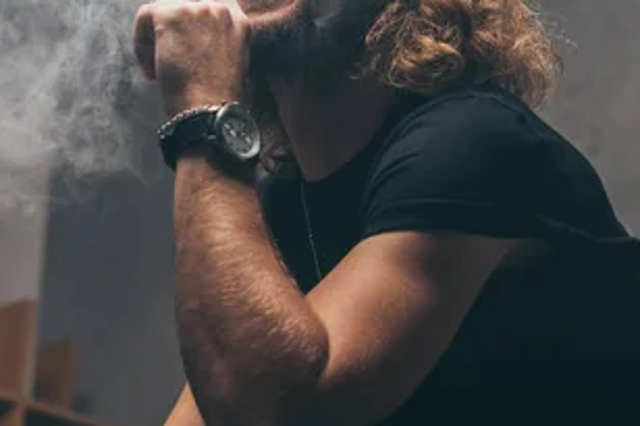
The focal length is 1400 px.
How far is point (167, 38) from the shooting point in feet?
4.36

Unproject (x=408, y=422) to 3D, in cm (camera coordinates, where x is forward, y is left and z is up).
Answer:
(120, -8, -18)

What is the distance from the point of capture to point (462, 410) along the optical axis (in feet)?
3.88

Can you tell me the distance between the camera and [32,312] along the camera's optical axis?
3.07 metres

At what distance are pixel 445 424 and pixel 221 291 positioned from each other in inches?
9.1

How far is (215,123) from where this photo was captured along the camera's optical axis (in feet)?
3.99

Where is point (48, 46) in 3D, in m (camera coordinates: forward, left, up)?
(3.06, 0.60, 0.37)

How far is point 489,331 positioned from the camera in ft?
3.94

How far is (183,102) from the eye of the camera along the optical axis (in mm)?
1275

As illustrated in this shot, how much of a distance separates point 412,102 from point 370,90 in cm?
8

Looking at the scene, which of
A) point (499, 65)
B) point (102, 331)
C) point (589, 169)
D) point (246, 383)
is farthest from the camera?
point (102, 331)

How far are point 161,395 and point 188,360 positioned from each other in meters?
2.09

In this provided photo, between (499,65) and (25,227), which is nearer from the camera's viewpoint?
(499,65)

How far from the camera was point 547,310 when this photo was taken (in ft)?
3.93

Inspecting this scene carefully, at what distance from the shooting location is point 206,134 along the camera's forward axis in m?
1.21

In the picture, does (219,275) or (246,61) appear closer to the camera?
(219,275)

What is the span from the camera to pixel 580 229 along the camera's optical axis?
1.21 meters

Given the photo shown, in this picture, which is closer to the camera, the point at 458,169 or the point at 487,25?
the point at 458,169

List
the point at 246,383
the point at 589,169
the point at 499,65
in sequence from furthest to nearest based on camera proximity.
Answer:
the point at 499,65 > the point at 589,169 > the point at 246,383

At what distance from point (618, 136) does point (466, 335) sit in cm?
147

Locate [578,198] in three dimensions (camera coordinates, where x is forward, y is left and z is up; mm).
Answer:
(1226, -224, 13)

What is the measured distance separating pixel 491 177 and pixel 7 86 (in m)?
2.45

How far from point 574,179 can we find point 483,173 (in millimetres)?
113
